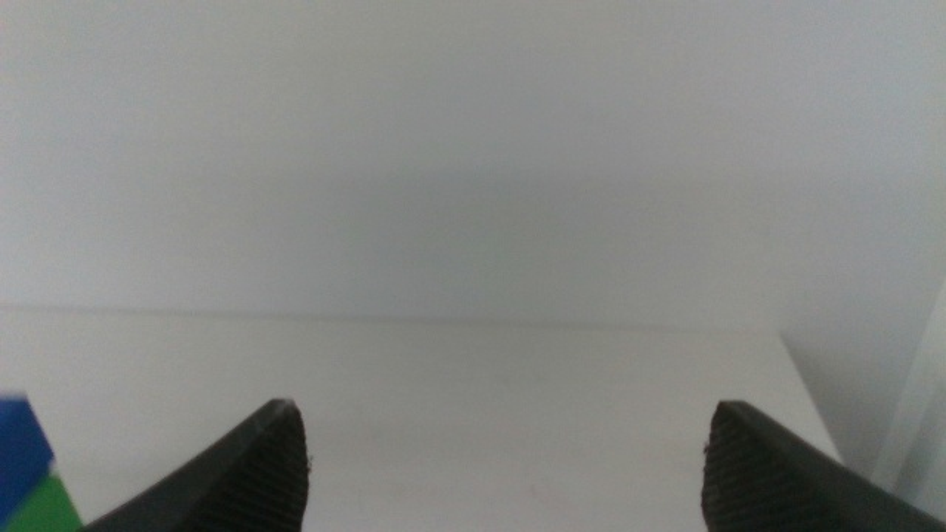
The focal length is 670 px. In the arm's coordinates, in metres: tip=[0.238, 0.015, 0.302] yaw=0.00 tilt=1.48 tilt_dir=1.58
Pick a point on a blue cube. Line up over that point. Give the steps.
Blue cube: pixel (21, 451)
Spot straight below the gripper: below the image
Offset right in the image: about -0.248 m
Offset up in the image: about 0.177 m
Image right, in the arm's axes = (cos(yaw), sin(yaw)) = (cos(0.00), sin(0.00)) = (1.000, 0.000)
Image up, in the arm's axes = (-sin(yaw), cos(yaw)) = (0.000, 1.000)
Move = offset right * image right + offset up * image up = -0.248 * (1.000, 0.000) + 0.177 * (0.000, 1.000) = (-0.248, 0.177) m
Goal = tip + move = (0.238, 0.015) + (-0.248, 0.177) = (-0.010, 0.192) m
Length of the move = sqrt((-0.248)^2 + 0.177^2) = 0.305 m
Lined up already (within 0.02 m)? 0.305 >= 0.02, so no
